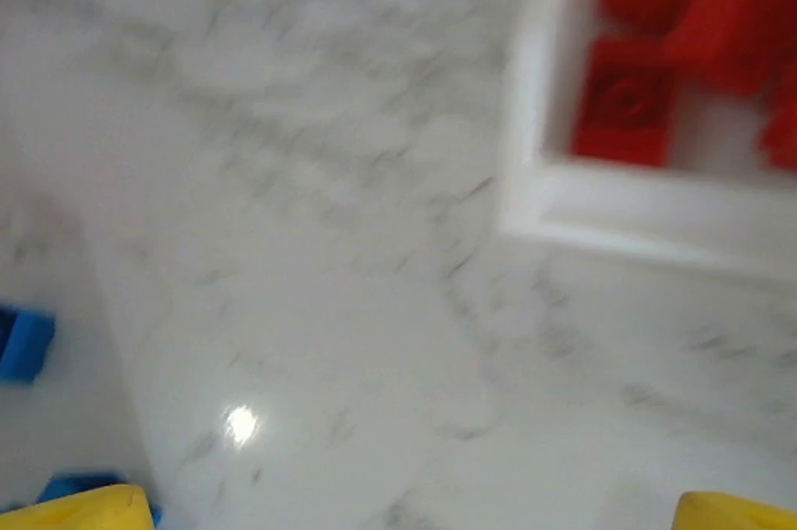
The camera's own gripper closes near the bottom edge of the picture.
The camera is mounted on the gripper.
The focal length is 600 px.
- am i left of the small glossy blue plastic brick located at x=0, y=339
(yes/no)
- No
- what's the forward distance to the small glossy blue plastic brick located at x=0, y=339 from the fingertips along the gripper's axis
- 0.149 m
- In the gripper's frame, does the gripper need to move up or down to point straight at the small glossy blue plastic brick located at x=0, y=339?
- Down
